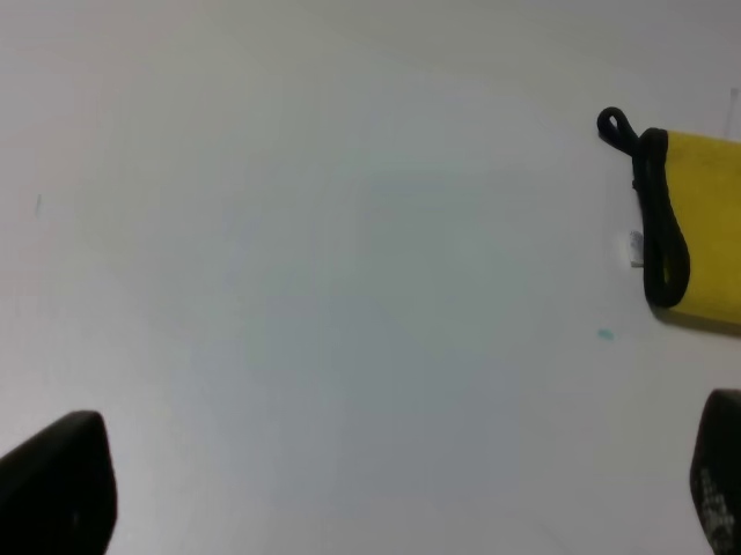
How far does the yellow towel at (688, 174) sit from the gripper fingertips?
Answer: Approximately 39.2 centimeters.
